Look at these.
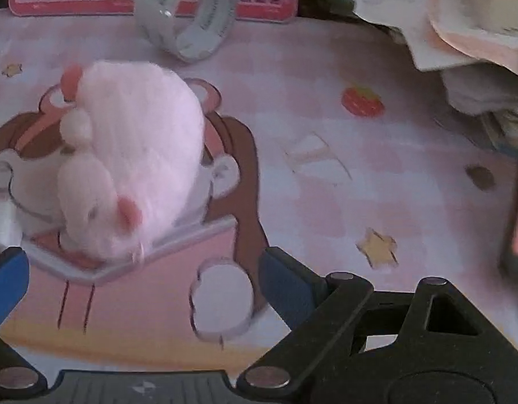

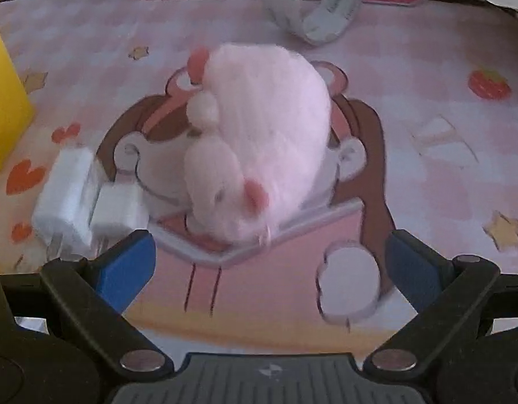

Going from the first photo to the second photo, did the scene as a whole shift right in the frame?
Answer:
yes
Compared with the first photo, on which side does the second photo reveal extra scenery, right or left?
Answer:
left
